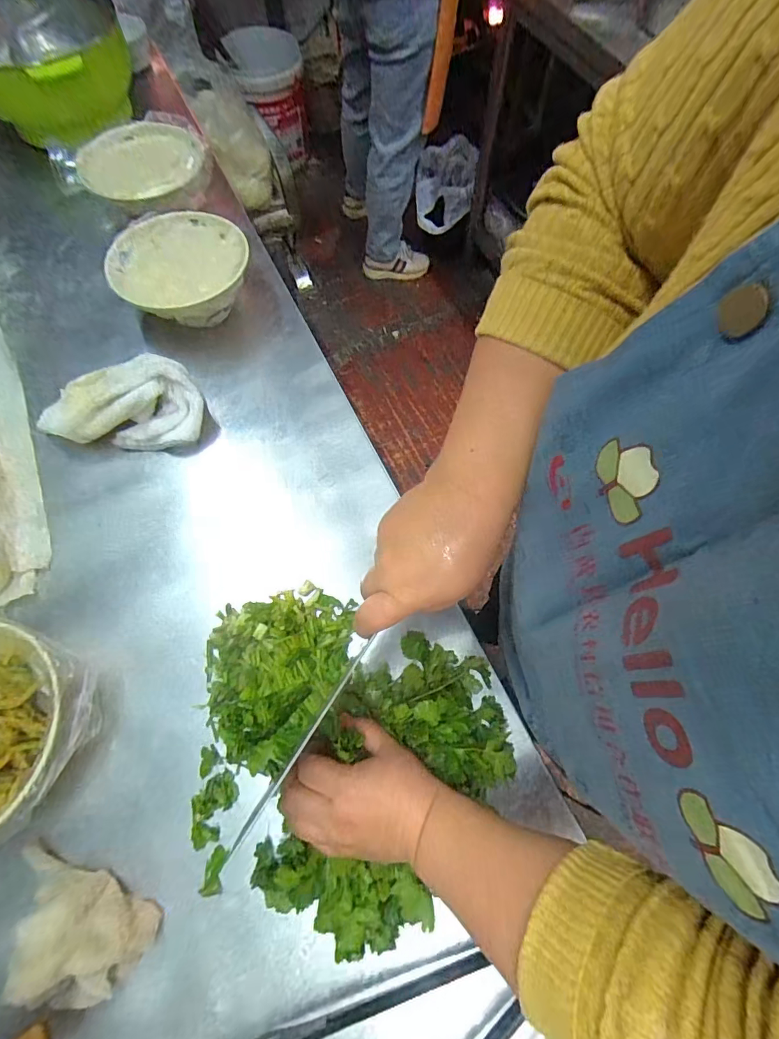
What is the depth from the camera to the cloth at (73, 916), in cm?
33.1
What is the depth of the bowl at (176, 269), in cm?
58.7
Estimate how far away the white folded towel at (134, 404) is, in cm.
51.6
